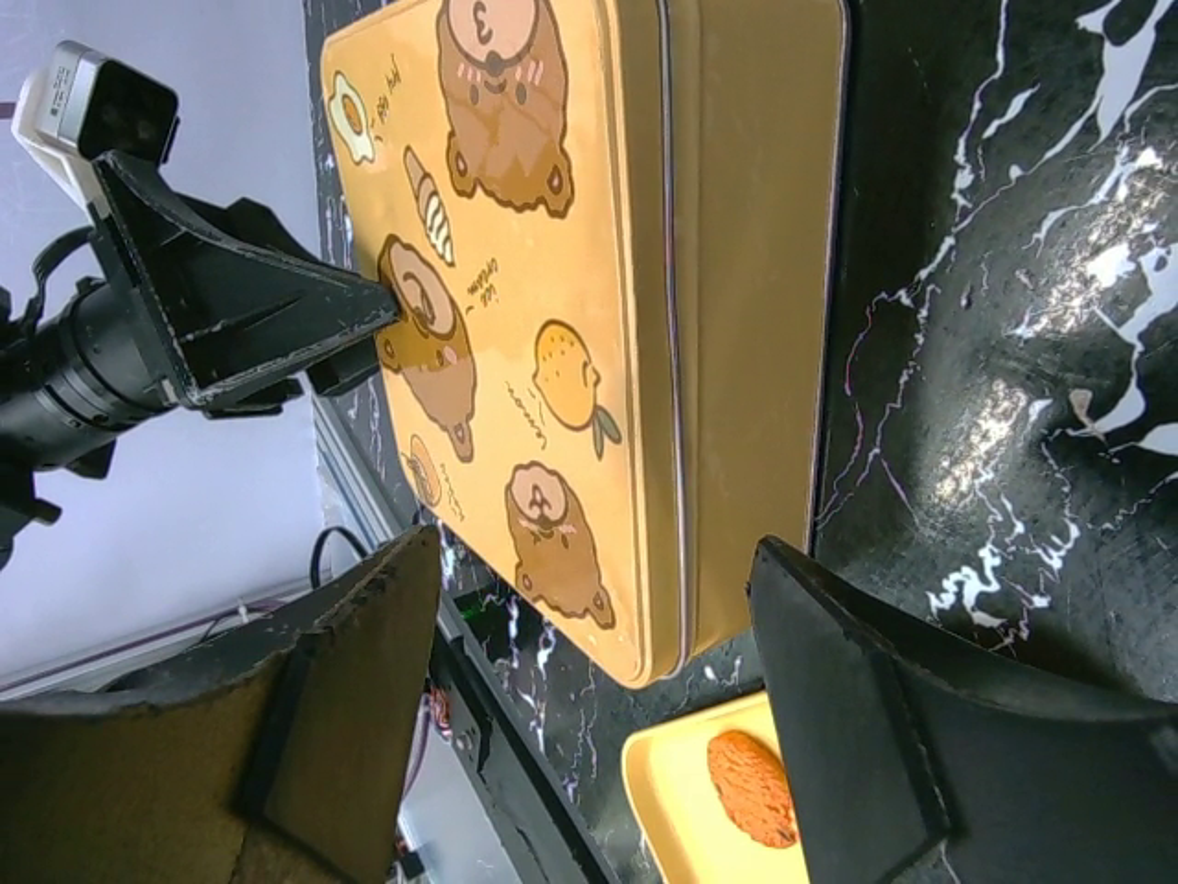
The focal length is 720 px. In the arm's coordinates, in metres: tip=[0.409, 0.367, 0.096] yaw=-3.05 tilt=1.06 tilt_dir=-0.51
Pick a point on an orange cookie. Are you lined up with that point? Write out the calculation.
Orange cookie: at (746, 772)
Spot straight below the gripper: (846, 460)
Gap right in the picture ≈ -0.022 m
Gap up in the picture ≈ -0.123 m
Picture right, in the arm's axes = (cos(yaw), sin(yaw)) = (cos(-3.05), sin(-3.05)) = (-0.996, -0.091)
Picture up, in the arm's axes = (-sin(yaw), cos(yaw)) = (0.091, -0.996)
Move = gap right × picture right + gap up × picture up = -0.022 × (-0.996, -0.091) + (-0.123) × (0.091, -0.996) = (0.011, 0.125) m
New position = tip + move = (0.409, 0.367) + (0.011, 0.125) = (0.420, 0.492) m
Length of the move = √(0.011² + 0.125²) = 0.125 m
Lined up (within 0.02 m)? 0.125 ≥ 0.02, so no
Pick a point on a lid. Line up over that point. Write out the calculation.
Lid: at (475, 109)
Spot straight below the gripper: (846, 460)
Gap right in the picture ≈ -0.068 m
Gap up in the picture ≈ 0.088 m
Picture right, in the arm's axes = (cos(yaw), sin(yaw)) = (cos(-3.05), sin(-3.05)) = (-0.996, -0.091)
Picture up, in the arm's axes = (-sin(yaw), cos(yaw)) = (0.091, -0.996)
Move = gap right × picture right + gap up × picture up = -0.068 × (-0.996, -0.091) + 0.088 × (0.091, -0.996) = (0.076, -0.081) m
New position = tip + move = (0.409, 0.367) + (0.076, -0.081) = (0.485, 0.286) m
Length of the move = √(0.076² + (-0.081)²) = 0.111 m
Lined up already (within 0.02 m)? 0.111 ≥ 0.02, so no
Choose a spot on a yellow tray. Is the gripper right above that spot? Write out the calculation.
Yellow tray: at (696, 846)
Spot straight below the gripper: (846, 460)
Gap right in the picture ≈ -0.053 m
Gap up in the picture ≈ -0.192 m
Picture right, in the arm's axes = (cos(yaw), sin(yaw)) = (cos(-3.05), sin(-3.05)) = (-0.996, -0.091)
Picture up, in the arm's axes = (-sin(yaw), cos(yaw)) = (0.091, -0.996)
Move = gap right × picture right + gap up × picture up = -0.053 × (-0.996, -0.091) + (-0.192) × (0.091, -0.996) = (0.035, 0.196) m
New position = tip + move = (0.409, 0.367) + (0.035, 0.196) = (0.444, 0.563) m
Length of the move = √(0.035² + 0.196²) = 0.199 m
Lined up (within 0.02 m)? 0.199 ≥ 0.02, so no
